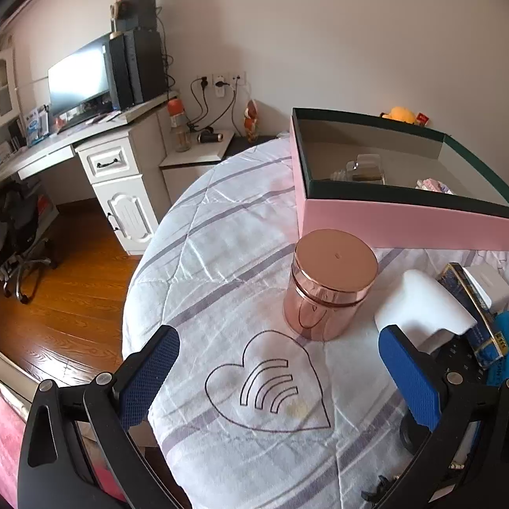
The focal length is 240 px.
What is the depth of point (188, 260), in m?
0.178
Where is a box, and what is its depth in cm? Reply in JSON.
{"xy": [477, 207], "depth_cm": 15.8}
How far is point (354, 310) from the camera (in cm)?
12.1
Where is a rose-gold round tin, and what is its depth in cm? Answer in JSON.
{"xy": [333, 266], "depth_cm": 11.6}
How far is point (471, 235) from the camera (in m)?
0.179
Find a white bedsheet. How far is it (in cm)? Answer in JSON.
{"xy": [242, 442], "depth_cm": 9.6}
